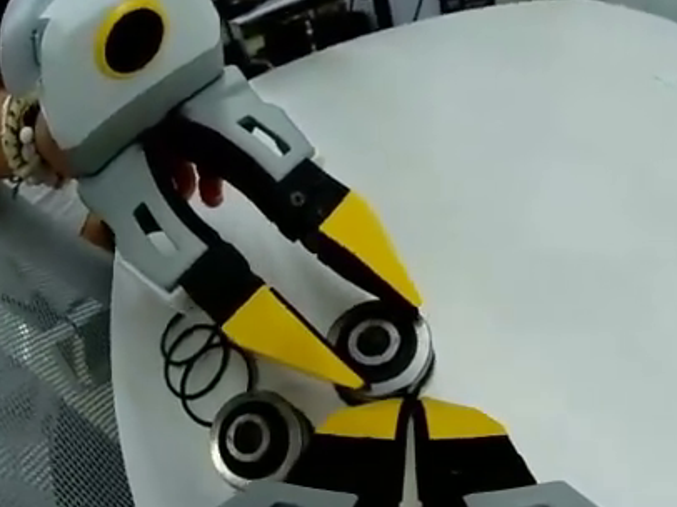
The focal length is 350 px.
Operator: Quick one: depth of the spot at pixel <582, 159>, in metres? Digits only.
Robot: 0.186
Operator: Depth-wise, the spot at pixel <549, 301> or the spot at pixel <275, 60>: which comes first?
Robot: spot at pixel <549, 301>
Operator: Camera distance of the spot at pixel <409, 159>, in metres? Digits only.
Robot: 0.235
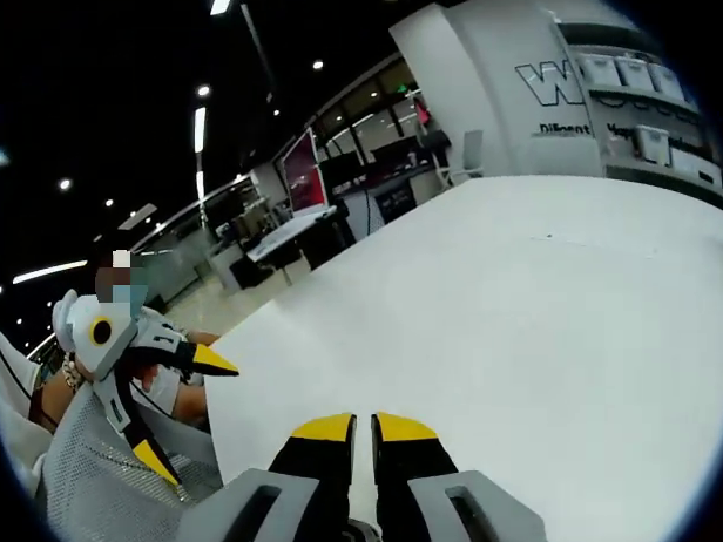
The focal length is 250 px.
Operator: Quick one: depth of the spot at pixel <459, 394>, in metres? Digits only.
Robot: 0.187
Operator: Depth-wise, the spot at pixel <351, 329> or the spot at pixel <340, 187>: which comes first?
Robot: spot at pixel <351, 329>
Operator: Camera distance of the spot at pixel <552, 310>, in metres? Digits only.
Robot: 0.217
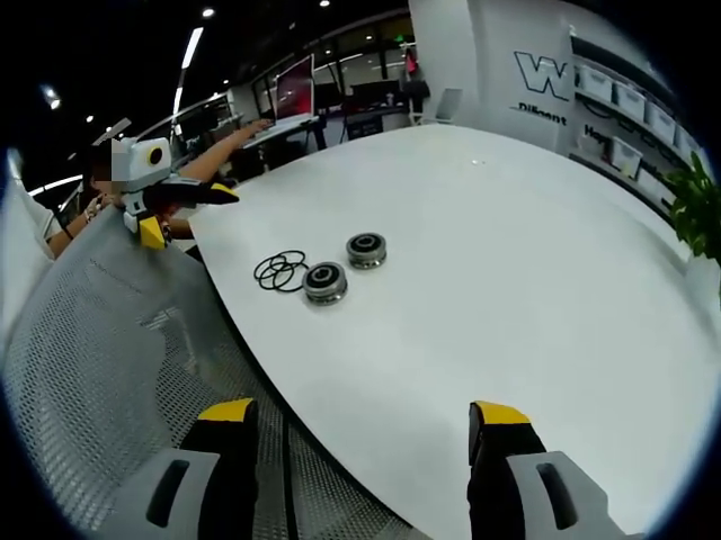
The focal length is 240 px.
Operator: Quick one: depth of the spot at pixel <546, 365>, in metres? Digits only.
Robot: 0.143
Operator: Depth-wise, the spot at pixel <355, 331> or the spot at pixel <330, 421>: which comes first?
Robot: spot at pixel <330, 421>
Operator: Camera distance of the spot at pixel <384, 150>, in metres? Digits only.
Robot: 0.586
